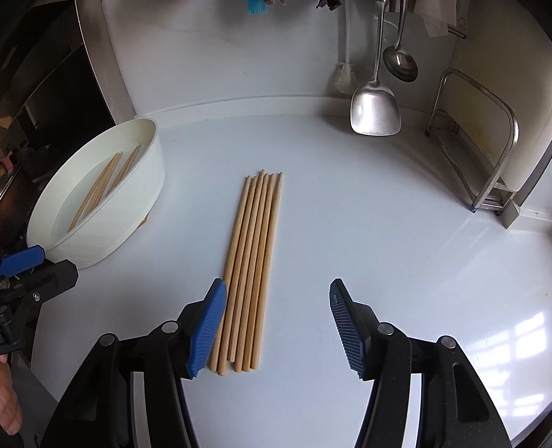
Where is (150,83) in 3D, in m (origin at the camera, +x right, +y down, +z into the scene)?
(-0.277, -0.316, 0.366)

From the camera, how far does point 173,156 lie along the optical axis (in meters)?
0.357

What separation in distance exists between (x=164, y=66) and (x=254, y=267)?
44.7 centimetres

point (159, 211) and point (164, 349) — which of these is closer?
point (164, 349)

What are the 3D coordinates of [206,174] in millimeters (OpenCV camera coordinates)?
(-102, -73, 313)

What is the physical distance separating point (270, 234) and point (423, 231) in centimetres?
18.4

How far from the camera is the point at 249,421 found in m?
0.129

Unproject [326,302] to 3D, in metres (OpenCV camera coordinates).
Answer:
(0.046, 0.071, 0.191)

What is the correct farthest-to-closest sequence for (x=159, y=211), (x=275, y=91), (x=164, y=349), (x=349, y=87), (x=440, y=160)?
(x=275, y=91) > (x=349, y=87) > (x=440, y=160) > (x=159, y=211) > (x=164, y=349)

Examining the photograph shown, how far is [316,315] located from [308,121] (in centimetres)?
34.6

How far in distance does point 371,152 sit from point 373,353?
32.4cm

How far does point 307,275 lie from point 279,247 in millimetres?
43

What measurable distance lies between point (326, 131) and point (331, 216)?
19.3cm

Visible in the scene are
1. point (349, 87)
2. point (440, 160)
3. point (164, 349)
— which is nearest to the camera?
point (164, 349)

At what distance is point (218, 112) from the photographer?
1.379ft

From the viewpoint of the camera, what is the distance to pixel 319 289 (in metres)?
0.200

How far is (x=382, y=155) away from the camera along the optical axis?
316 millimetres

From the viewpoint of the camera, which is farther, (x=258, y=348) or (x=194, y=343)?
(x=258, y=348)

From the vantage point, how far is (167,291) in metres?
0.207

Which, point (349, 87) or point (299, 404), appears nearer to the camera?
point (299, 404)

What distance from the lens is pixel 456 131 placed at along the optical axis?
1.072 ft

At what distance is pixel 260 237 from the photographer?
0.770 feet

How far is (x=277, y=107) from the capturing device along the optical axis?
1.329ft
